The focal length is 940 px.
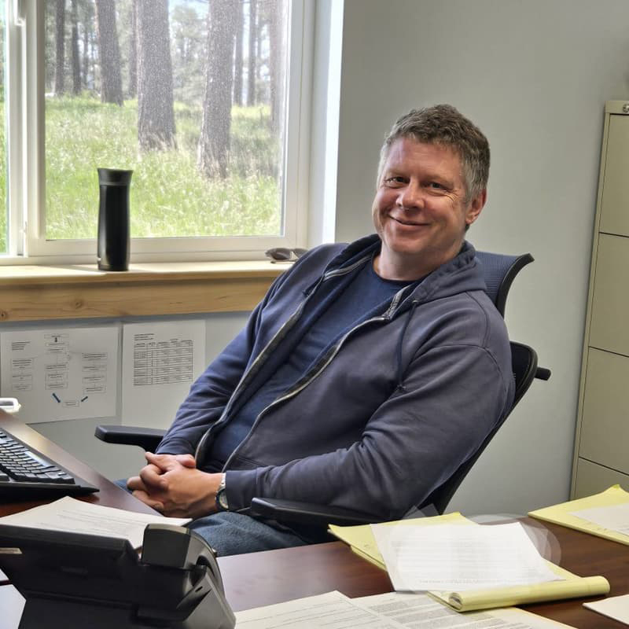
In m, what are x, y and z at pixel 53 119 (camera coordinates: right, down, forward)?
(-0.72, -0.54, 2.60)

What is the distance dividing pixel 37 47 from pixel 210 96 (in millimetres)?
525

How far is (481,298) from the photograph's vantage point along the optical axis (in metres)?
1.87

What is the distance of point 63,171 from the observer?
2.64 m

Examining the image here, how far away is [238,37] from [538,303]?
4.50ft

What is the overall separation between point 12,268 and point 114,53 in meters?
0.67

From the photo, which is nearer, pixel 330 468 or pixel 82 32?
pixel 330 468

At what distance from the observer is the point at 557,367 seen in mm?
3391

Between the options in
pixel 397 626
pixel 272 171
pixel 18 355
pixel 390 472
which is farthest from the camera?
pixel 272 171

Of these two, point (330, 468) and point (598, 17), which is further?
point (598, 17)

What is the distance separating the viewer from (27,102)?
8.39 ft

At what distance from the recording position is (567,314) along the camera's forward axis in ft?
11.1

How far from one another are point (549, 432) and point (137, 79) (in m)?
1.90

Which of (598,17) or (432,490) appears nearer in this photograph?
(432,490)

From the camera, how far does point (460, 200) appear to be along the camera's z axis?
76.6 inches

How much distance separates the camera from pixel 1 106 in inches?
100

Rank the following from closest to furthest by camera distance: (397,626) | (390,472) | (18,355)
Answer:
(397,626)
(390,472)
(18,355)

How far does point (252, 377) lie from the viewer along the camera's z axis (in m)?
1.99

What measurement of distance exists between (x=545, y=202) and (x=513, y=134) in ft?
0.89

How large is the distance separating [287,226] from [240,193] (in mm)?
186

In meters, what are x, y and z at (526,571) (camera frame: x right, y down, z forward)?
(0.27, 0.33, 1.21)

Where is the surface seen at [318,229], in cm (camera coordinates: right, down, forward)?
(1, -27, 297)

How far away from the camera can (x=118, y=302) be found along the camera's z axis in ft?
8.47
